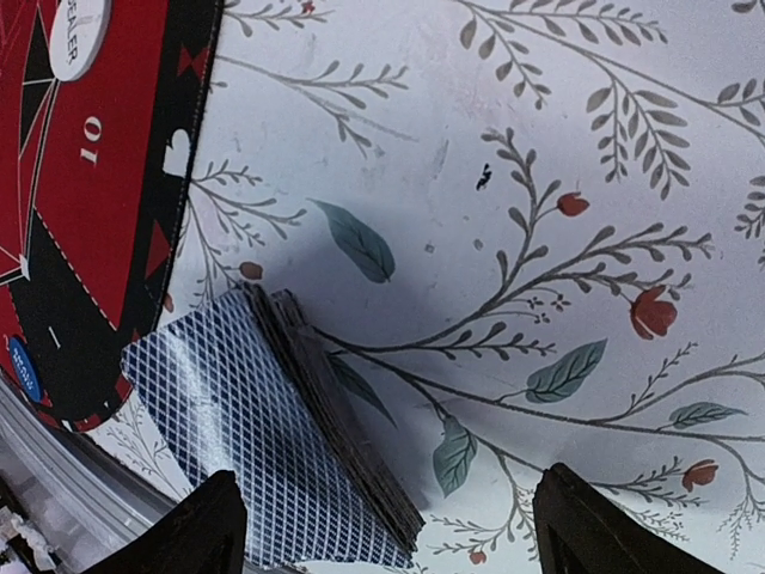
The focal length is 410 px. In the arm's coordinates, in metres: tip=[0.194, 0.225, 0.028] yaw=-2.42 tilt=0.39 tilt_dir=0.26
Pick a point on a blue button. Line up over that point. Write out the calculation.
Blue button: at (36, 394)
Spot straight below the gripper: (413, 447)
Error right in the image ≈ -0.259 m
Error up in the image ≈ -0.045 m (as if seen from straight overhead; perspective puts the point's pixel above the landing spot)
Image right, in the arm's axes = (cos(yaw), sin(yaw)) = (cos(-2.42), sin(-2.42)) = (-0.751, -0.661)
Image up, in the arm's axes = (-sin(yaw), cos(yaw)) = (0.661, -0.751)
Move = error right · image right + error up · image up = -0.259 · (-0.751, -0.661) + (-0.045) · (0.661, -0.751) = (0.165, 0.205) m
Target = tip + move = (0.194, 0.225) + (0.165, 0.205) = (0.359, 0.430) m
Distance to move = √(0.165² + 0.205²) = 0.263 m
Lined up before the move (within 0.02 m)? 0.263 ≥ 0.02, so no
